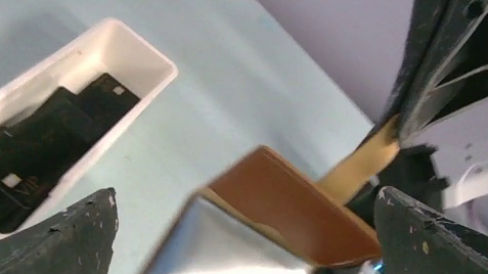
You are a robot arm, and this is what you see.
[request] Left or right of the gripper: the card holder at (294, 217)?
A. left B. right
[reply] B
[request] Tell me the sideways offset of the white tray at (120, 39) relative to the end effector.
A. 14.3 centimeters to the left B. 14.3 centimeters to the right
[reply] A
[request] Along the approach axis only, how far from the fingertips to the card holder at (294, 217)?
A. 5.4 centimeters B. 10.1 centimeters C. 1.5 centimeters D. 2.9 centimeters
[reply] A
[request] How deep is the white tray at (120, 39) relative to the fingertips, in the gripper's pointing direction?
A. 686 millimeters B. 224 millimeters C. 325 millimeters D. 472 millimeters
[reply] C
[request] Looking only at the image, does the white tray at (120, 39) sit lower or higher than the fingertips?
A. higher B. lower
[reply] A
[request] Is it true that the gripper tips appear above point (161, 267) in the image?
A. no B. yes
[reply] B
